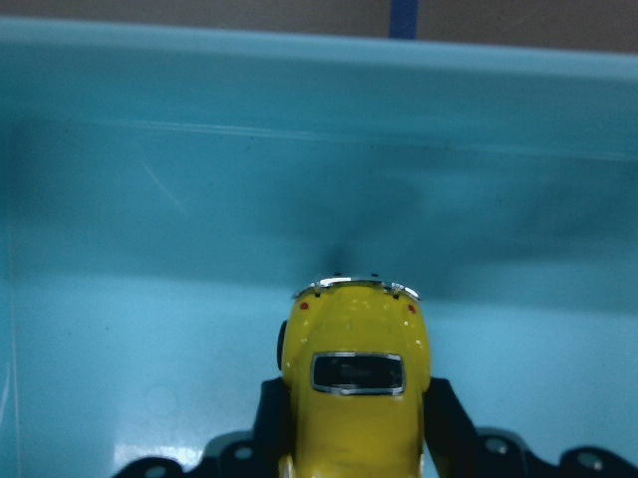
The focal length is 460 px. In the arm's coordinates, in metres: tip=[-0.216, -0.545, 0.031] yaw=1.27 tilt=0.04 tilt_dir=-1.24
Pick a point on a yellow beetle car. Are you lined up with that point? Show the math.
Yellow beetle car: pixel (353, 348)
Where the gripper would land: (356, 408)
Gap right in the picture ≈ -0.002 m
Gap up in the picture ≈ 0.030 m
Picture right, in the arm's axes = (cos(yaw), sin(yaw)) = (cos(1.27), sin(1.27)) = (0.296, 0.955)
Picture up, in the arm's axes = (-sin(yaw), cos(yaw)) = (-0.955, 0.296)
Move = gap right × picture right + gap up × picture up = -0.002 × (0.296, 0.955) + 0.030 × (-0.955, 0.296) = (-0.029, 0.007) m
Target = tip + move = (-0.216, -0.545) + (-0.029, 0.007) = (-0.245, -0.538) m
Length of the move = √((-0.029)² + 0.007²) = 0.030 m
Lined up (within 0.02 m)? 0.030 ≥ 0.02, so no
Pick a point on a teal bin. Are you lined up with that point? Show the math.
Teal bin: pixel (191, 173)
Where the gripper would land: (356, 408)
Gap right in the picture ≈ -0.062 m
Gap up in the picture ≈ 0.083 m
Picture right, in the arm's axes = (cos(yaw), sin(yaw)) = (cos(1.27), sin(1.27)) = (0.296, 0.955)
Picture up, in the arm's axes = (-sin(yaw), cos(yaw)) = (-0.955, 0.296)
Move = gap right × picture right + gap up × picture up = -0.062 × (0.296, 0.955) + 0.083 × (-0.955, 0.296) = (-0.098, -0.035) m
Target = tip + move = (-0.216, -0.545) + (-0.098, -0.035) = (-0.314, -0.580) m
Length of the move = √((-0.098)² + (-0.035)²) = 0.104 m
Lined up (within 0.02 m)? 0.104 ≥ 0.02, so no
